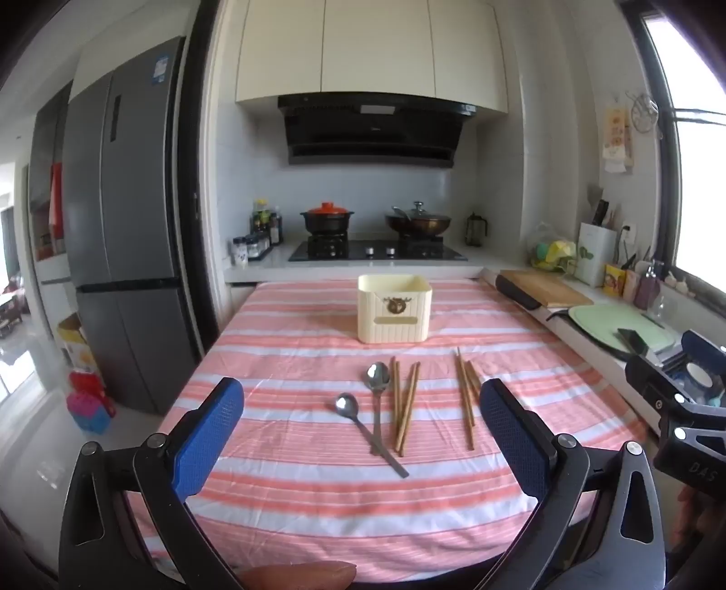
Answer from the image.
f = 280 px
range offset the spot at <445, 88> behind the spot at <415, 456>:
61.1 centimetres
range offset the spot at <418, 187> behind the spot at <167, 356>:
42.9 centimetres
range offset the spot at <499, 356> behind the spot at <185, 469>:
50.7 centimetres
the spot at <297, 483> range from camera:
29.5 centimetres
